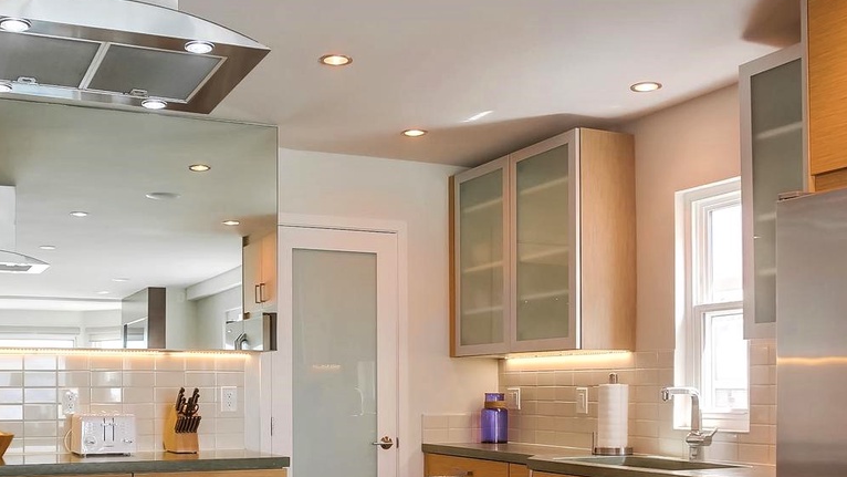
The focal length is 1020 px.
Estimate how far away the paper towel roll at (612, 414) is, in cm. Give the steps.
Edges: (612, 381), (611, 455)
Physical size ≈ 32.8 cm
Apparent size = √((612 − 611)² + (455 − 381)²) = 74 px
Depth = focal length × physical size / apparent size = 1020 × 32.8 / 74 = 452.1 cm
